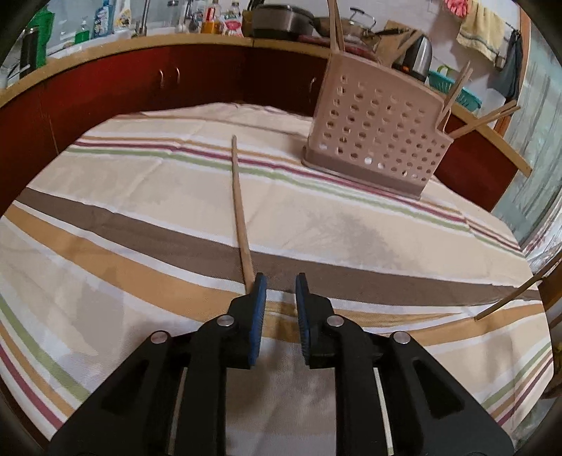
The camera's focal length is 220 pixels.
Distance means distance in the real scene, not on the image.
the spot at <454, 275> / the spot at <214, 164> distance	29.7 cm
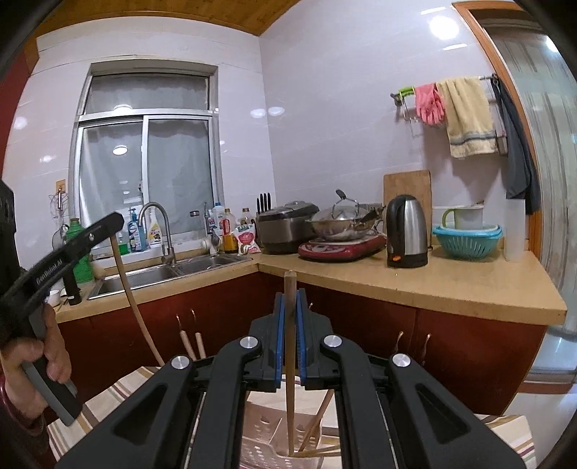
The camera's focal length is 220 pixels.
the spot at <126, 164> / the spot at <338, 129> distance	143.6 cm
